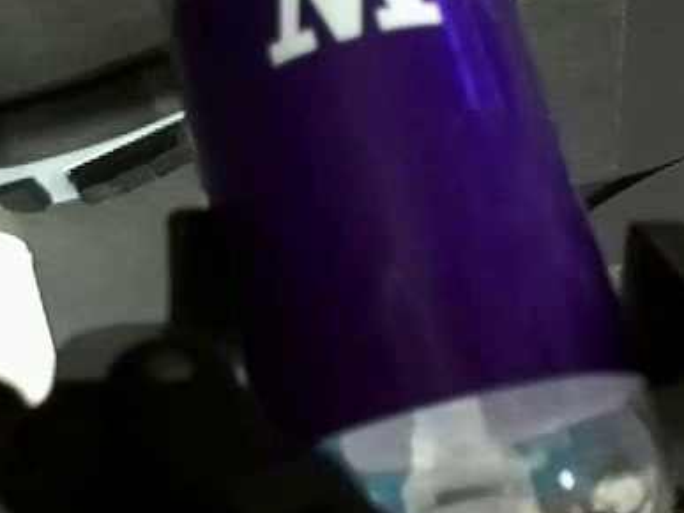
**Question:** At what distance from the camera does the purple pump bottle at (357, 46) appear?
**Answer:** Approximately 15.1 cm.

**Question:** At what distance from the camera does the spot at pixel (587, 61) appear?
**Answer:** Approximately 45.5 cm.

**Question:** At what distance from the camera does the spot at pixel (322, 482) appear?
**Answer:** Approximately 10.0 cm.

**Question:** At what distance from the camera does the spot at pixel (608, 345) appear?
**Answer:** Approximately 14.9 cm.

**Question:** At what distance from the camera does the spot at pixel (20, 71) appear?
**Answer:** Approximately 33.1 cm.

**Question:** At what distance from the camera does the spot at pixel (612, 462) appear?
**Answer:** Approximately 14.6 cm.

